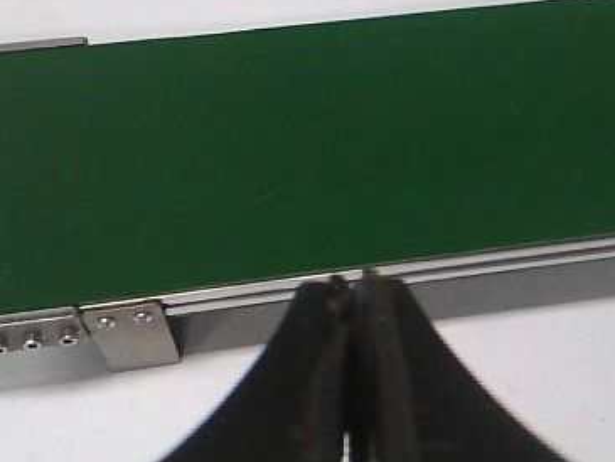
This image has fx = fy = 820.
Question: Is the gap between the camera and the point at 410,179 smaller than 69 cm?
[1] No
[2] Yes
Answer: 2

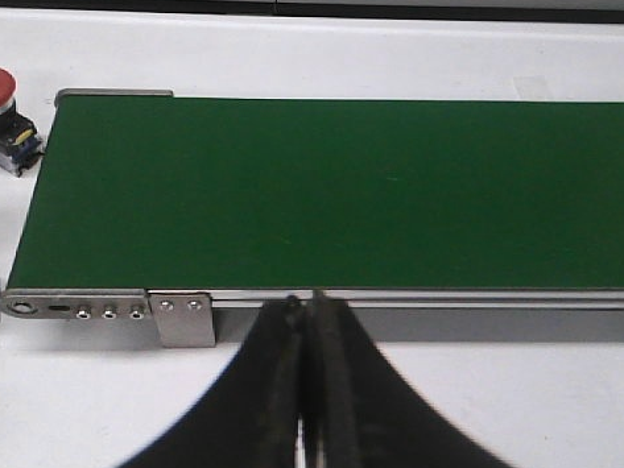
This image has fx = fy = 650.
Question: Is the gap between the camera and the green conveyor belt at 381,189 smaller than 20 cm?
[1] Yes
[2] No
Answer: 2

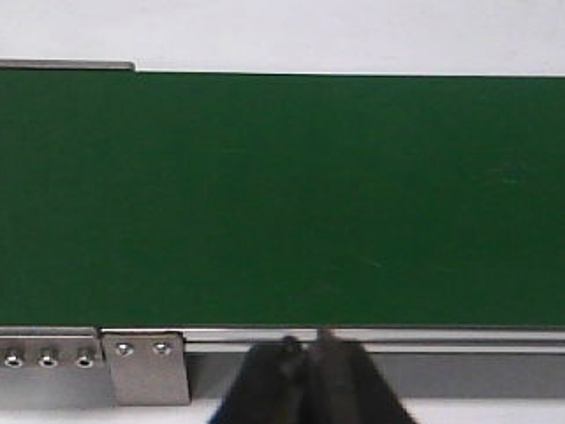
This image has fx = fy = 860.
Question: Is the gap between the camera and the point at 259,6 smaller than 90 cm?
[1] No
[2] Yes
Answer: 2

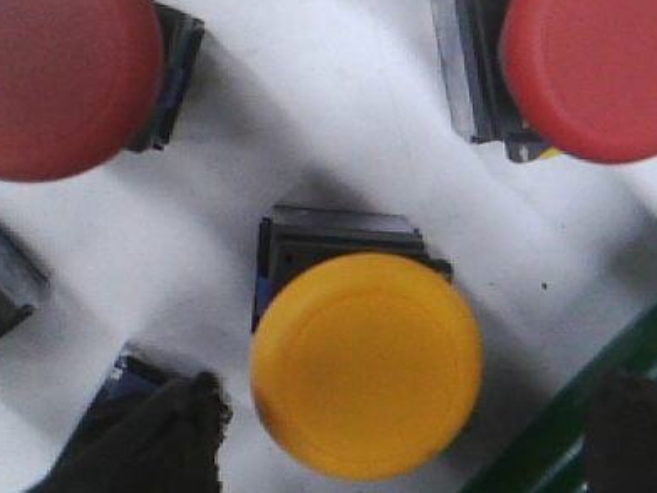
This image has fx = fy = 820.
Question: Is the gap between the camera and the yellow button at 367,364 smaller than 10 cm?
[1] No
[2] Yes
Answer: 1

